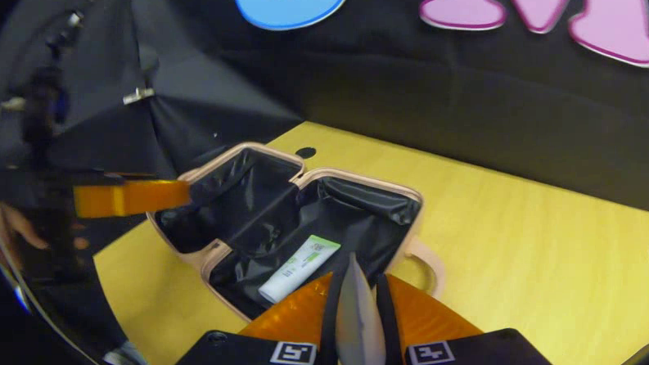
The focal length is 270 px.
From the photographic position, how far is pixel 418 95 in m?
0.419

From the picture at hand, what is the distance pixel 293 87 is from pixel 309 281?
0.484m

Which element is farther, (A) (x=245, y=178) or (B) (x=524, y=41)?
(A) (x=245, y=178)

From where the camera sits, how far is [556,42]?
19.4cm

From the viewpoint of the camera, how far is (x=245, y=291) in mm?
351

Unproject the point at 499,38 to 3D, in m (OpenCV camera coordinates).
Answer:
(0.232, -0.217, 0.245)

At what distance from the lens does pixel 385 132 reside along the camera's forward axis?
0.567 m

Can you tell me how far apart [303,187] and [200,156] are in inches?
19.66

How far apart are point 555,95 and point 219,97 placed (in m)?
0.779

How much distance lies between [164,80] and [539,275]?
3.251ft

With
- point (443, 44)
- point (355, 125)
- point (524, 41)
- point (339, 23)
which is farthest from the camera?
point (355, 125)

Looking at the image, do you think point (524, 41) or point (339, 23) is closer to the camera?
point (524, 41)

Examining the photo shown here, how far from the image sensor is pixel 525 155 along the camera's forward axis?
1.236ft

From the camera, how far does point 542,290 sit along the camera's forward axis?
0.249m

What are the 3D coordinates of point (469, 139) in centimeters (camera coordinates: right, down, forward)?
(27.1, -8.8, 43.8)

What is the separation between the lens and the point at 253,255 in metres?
0.394

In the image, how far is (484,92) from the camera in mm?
336
